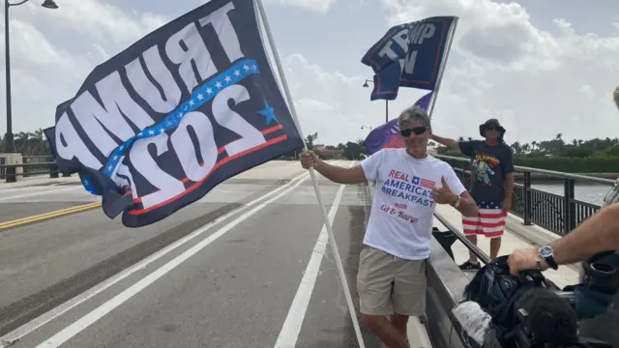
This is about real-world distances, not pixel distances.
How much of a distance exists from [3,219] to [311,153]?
34.5ft

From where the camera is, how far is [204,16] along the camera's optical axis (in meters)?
3.72

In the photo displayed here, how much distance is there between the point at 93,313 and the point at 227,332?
60.7 inches

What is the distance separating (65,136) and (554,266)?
3200 millimetres

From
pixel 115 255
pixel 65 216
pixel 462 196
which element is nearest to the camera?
pixel 462 196

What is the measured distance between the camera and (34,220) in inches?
449

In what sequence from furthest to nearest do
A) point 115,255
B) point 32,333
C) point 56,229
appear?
point 56,229 → point 115,255 → point 32,333

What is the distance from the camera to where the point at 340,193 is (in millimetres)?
18562

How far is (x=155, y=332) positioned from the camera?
4.83 metres

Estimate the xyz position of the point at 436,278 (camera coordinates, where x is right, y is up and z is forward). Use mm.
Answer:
(879, -725, 3629)

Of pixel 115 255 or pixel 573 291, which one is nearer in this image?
pixel 573 291

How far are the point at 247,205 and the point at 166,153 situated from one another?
11065 mm

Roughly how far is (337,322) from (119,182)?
2560 millimetres

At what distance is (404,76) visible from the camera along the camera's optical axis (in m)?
7.57

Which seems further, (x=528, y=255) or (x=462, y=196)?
(x=462, y=196)

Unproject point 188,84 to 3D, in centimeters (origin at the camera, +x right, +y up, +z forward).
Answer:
(-87, 64, 378)

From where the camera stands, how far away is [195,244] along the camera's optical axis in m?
8.98

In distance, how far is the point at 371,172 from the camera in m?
3.74

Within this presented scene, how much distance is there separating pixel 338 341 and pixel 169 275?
309 cm

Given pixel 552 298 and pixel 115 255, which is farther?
pixel 115 255

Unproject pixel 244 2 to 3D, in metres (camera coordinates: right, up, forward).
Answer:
(-0.46, 1.21, 3.71)

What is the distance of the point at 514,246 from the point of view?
7488mm

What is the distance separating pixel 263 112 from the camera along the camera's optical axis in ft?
12.3
